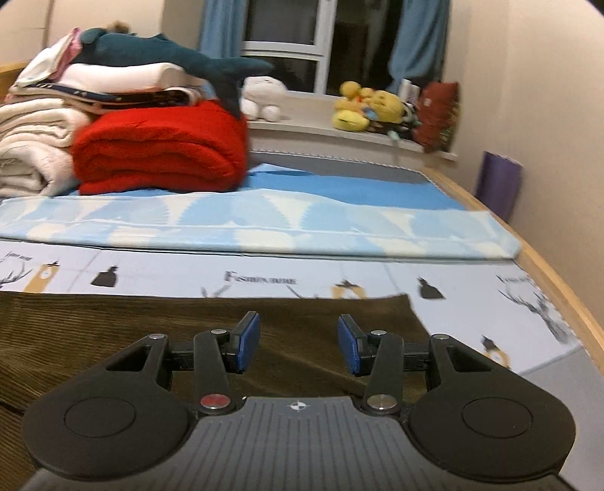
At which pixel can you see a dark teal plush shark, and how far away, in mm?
x=166, y=57, 674mm
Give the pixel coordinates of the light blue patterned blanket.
x=264, y=223
